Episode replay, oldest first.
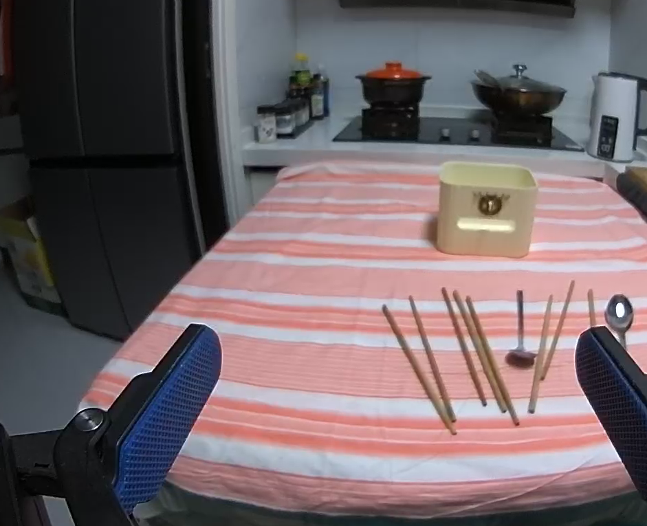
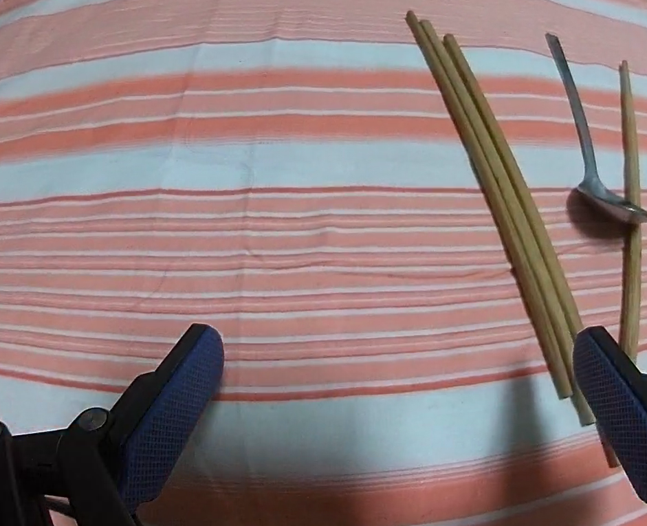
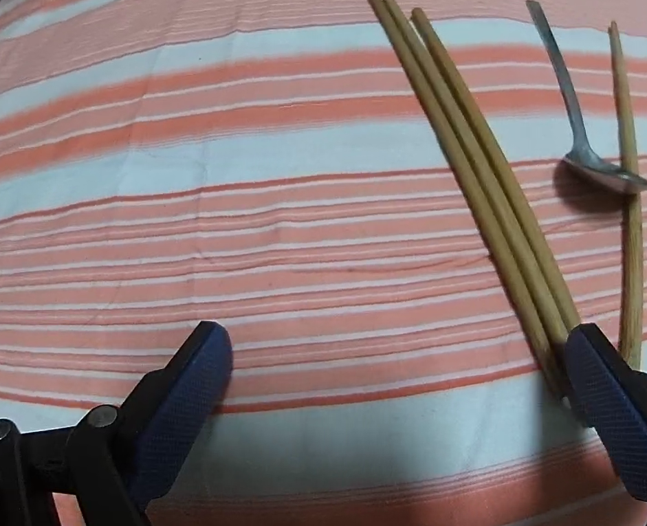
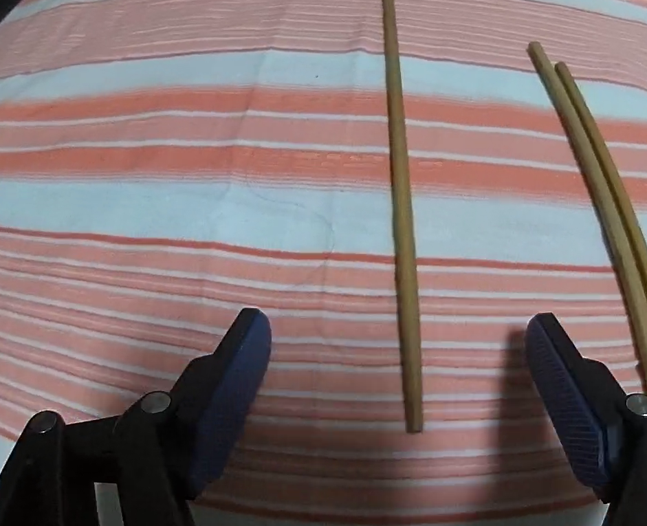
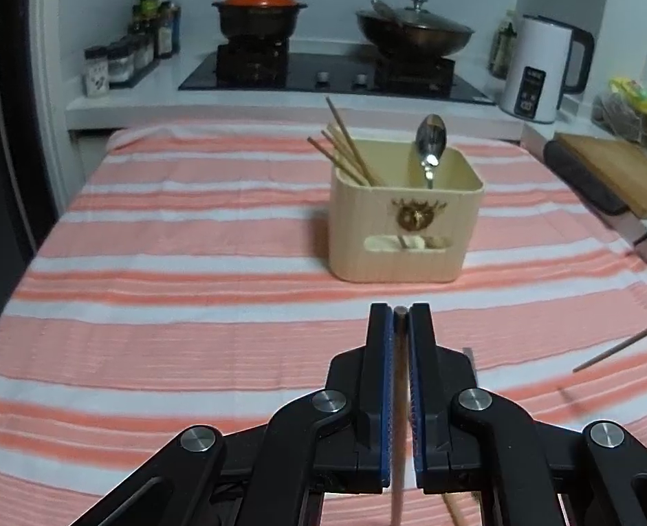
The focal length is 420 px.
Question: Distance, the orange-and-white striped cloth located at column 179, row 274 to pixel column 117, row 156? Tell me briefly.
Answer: Estimated: 38.0 cm.

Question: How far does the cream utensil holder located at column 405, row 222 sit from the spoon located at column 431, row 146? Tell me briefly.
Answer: Around 12.7 cm, point to point.

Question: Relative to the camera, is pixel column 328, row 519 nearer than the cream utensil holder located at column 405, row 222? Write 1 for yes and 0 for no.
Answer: 1

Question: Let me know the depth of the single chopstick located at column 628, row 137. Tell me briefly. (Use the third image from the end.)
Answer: Estimated at 15.2 cm.

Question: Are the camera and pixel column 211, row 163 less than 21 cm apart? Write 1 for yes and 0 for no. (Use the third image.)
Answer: 1

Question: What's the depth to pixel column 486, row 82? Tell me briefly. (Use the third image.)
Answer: Estimated at 17.6 cm.

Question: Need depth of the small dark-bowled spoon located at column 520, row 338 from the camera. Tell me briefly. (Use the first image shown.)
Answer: That's 48.5 cm.

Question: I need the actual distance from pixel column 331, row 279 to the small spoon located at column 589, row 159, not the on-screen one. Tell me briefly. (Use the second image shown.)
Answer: Roughly 14.4 cm in a straight line.

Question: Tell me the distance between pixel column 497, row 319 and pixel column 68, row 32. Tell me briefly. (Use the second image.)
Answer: Approximately 32.7 cm.

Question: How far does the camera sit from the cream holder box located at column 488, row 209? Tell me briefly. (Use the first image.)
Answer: Roughly 63.8 cm from the viewpoint.

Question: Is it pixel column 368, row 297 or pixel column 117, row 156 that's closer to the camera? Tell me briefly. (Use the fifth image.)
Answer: Pixel column 368, row 297 is nearer the lens.

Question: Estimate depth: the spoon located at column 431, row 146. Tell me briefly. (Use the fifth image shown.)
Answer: It's 50.0 cm away.

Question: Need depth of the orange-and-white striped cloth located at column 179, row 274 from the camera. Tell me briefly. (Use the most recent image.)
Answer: It's roughly 47.9 cm from the lens.

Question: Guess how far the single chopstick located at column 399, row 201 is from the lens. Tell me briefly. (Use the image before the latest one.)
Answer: 14.5 cm or so.

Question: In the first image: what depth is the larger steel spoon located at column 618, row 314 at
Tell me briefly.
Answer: That's 46.9 cm.

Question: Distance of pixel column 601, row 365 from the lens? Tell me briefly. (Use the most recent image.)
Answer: It's roughly 38.5 cm from the lens.

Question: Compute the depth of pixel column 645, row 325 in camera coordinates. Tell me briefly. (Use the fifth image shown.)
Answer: Roughly 42.3 cm from the viewpoint.

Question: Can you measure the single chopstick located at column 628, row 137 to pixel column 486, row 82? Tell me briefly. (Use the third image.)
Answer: About 7.4 cm.

